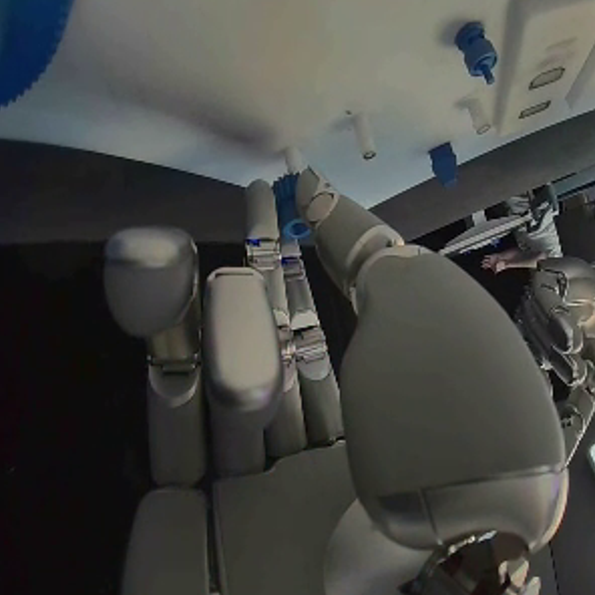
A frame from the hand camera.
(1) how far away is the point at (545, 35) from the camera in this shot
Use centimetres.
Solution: Approximately 6.5 centimetres
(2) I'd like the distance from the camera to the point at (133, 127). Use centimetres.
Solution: Approximately 9.3 centimetres
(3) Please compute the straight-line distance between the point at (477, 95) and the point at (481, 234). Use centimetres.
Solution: Approximately 148.3 centimetres
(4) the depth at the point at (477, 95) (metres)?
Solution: Approximately 0.122 metres
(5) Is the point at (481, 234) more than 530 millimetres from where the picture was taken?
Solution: Yes
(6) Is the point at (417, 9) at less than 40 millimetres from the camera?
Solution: No
